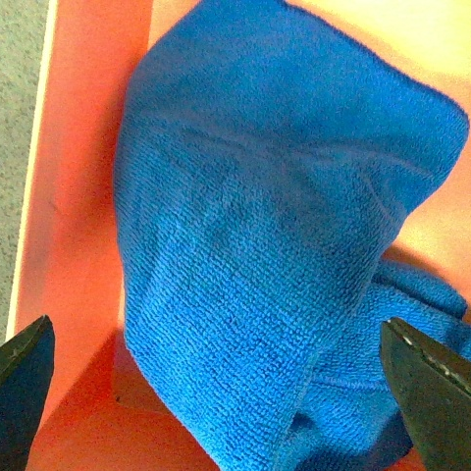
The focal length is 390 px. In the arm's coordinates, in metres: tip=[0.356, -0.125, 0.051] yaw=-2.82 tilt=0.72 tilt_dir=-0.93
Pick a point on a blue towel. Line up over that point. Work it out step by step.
Blue towel: pixel (277, 236)
Where the gripper would land: (234, 319)
Offset right in the picture ~ 0.017 m
Offset up in the picture ~ 0.032 m
Picture right, in the arm's axes = (cos(yaw), sin(yaw)) = (cos(-2.82), sin(-2.82)) = (-0.949, -0.316)
Picture up, in the arm's axes = (-sin(yaw), cos(yaw)) = (0.316, -0.949)
Move = offset right * picture right + offset up * picture up = 0.017 * (-0.949, -0.316) + 0.032 * (0.316, -0.949) = (-0.006, -0.036) m
New position = tip + move = (0.356, -0.125) + (-0.006, -0.036) = (0.350, -0.161) m
Length of the move = sqrt((-0.006)**2 + (-0.036)**2) = 0.036 m
Lined up before moving (within 0.02 m)? 0.036 >= 0.02, so no
